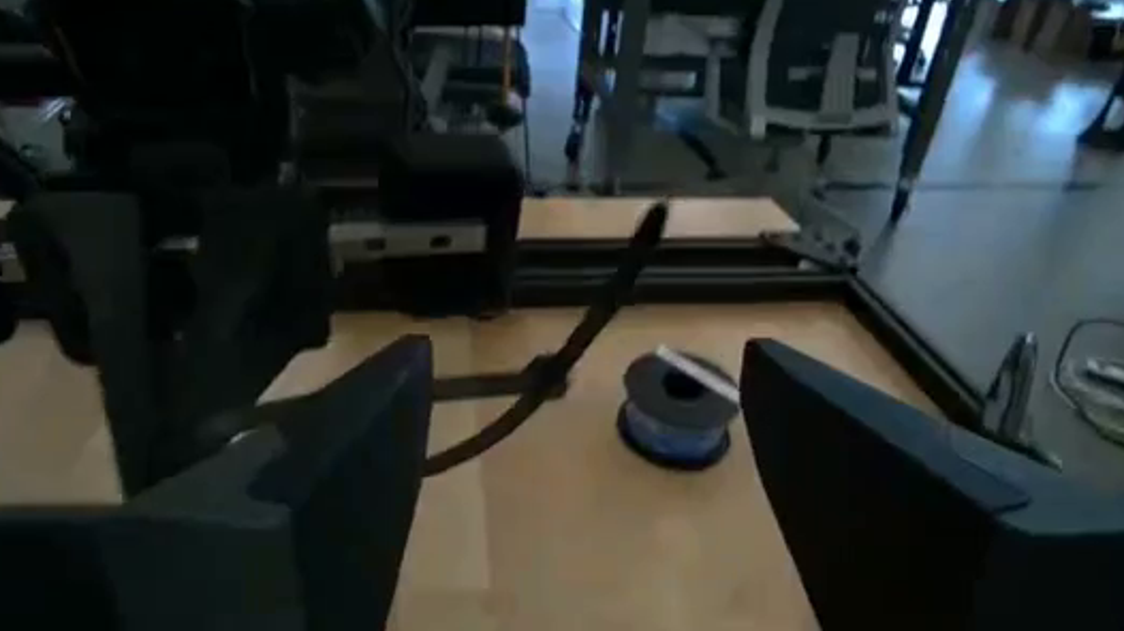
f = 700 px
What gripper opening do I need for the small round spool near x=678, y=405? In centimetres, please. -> 6.7
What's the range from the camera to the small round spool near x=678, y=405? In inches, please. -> 15.2
